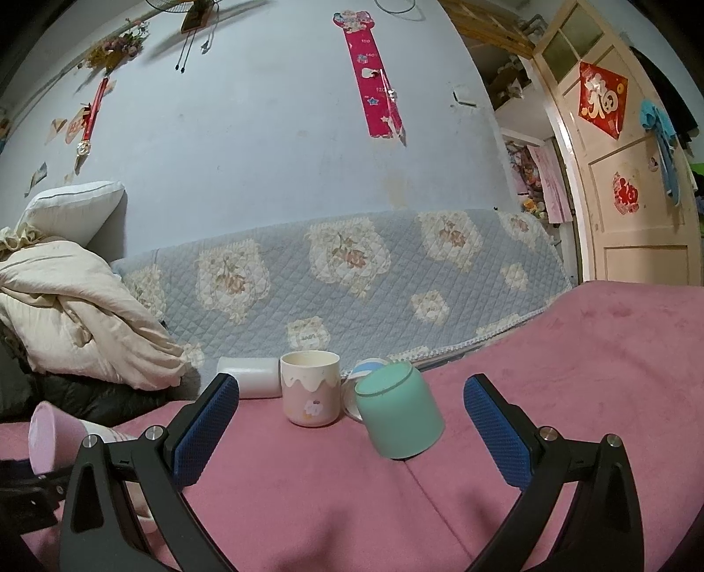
Seen from the camera, of the point at (163,147) and the point at (332,354) the further one is the point at (163,147).
The point at (368,324) is at a depth of 601 mm.
In terms of distance to the camera, between the point at (397,511) and the point at (449,390) the larger belongs to the point at (449,390).
The range from the camera to the point at (517,120) is 1954 mm.
From where the picture was taken, the point at (583,326) is about 389 mm away.
Taking depth into account, the point at (163,147) and the point at (397,511) are 1050 mm apart.
From the point at (517,120) to the point at (368,324) it is 2853 mm.
